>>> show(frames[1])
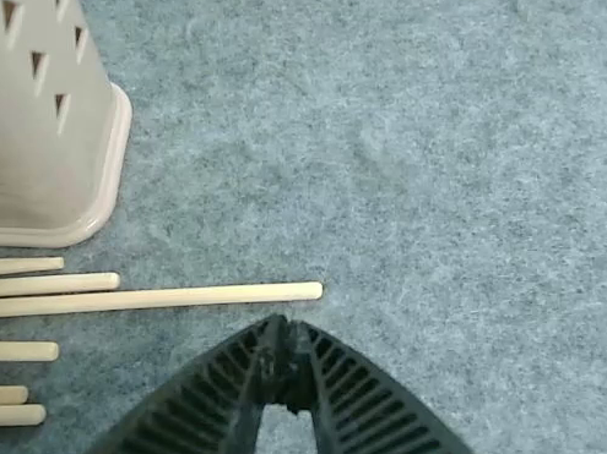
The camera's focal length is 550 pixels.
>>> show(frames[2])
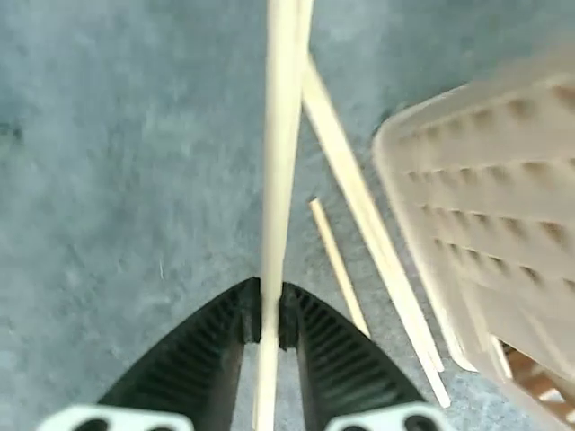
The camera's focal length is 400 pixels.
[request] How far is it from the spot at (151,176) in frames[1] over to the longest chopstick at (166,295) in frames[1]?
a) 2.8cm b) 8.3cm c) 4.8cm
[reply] c
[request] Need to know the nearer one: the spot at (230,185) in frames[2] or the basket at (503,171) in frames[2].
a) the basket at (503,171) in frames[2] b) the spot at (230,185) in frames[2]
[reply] a
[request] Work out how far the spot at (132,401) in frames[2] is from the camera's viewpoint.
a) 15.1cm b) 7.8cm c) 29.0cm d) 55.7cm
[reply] b
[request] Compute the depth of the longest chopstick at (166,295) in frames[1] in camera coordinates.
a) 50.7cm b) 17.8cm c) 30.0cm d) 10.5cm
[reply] b
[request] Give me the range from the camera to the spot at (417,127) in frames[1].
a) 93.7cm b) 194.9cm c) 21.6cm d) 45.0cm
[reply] c
